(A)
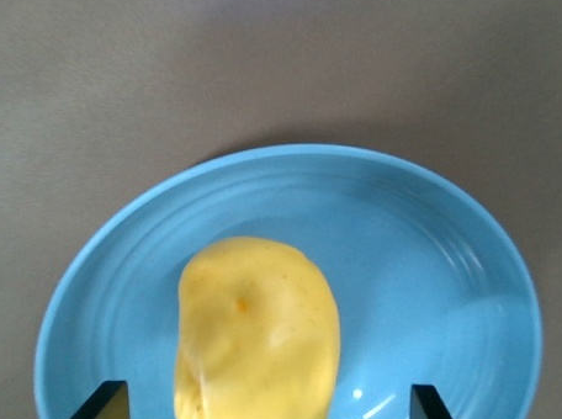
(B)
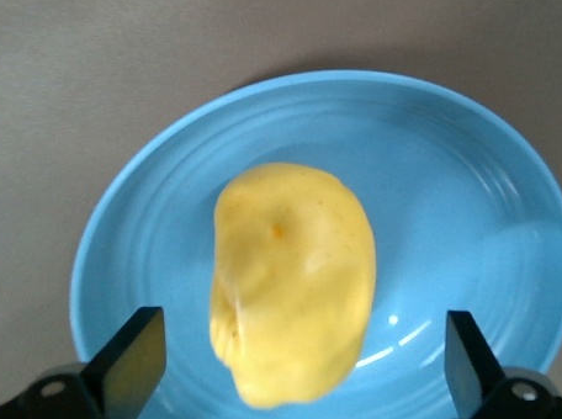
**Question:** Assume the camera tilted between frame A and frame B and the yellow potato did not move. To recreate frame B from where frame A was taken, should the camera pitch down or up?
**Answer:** Down.

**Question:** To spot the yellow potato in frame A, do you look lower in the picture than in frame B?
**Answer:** Yes.

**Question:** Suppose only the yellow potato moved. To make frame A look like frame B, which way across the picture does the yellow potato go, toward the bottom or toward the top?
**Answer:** Toward the top.

